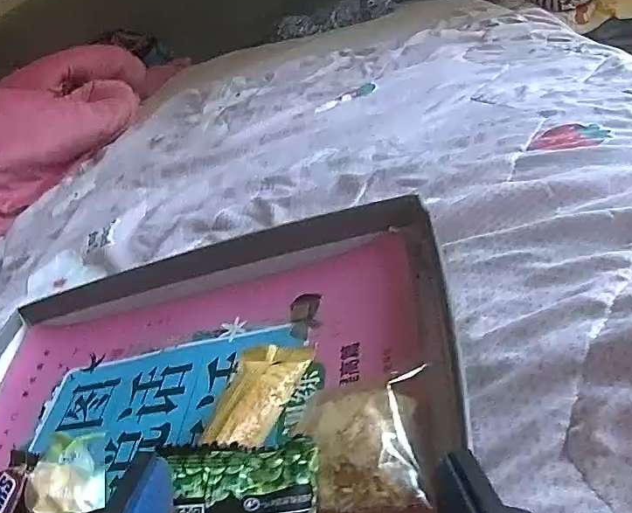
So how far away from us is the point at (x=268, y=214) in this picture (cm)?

44.2 centimetres

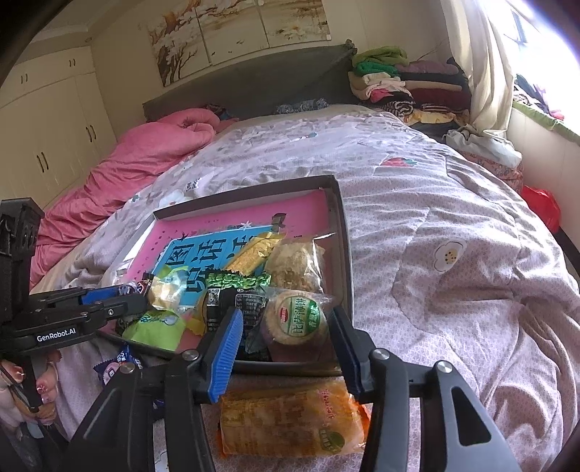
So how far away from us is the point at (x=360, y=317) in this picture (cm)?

16.3 centimetres

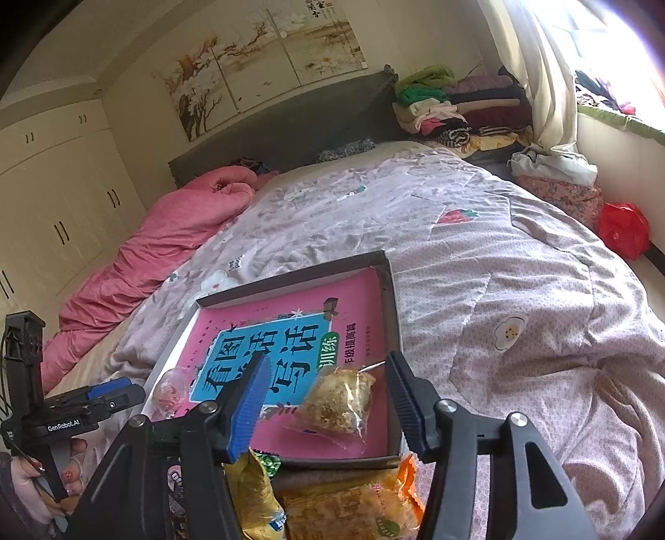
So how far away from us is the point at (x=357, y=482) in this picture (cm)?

12.4 centimetres

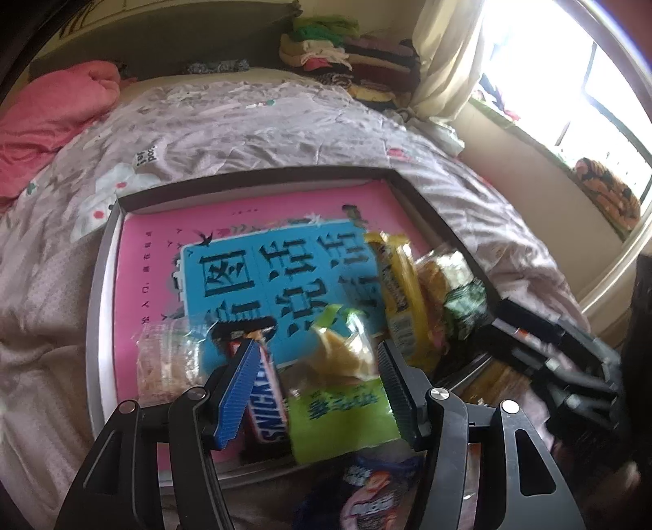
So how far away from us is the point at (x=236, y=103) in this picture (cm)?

48.1 centimetres

